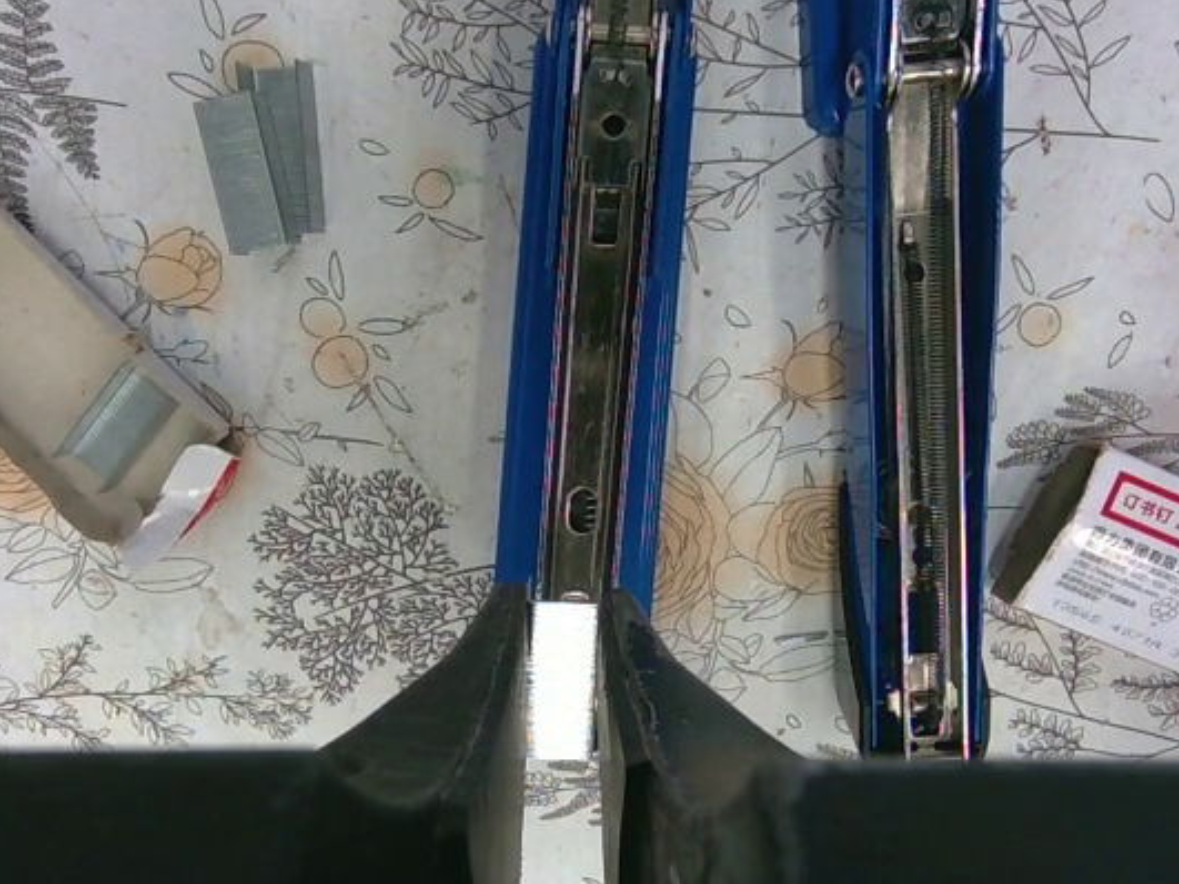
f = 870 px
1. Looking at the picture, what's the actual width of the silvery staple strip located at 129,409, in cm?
1.5
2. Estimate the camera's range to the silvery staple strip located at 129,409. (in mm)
192
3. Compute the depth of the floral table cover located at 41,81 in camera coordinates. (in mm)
177
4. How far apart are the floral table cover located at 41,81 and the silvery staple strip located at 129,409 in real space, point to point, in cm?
6.9
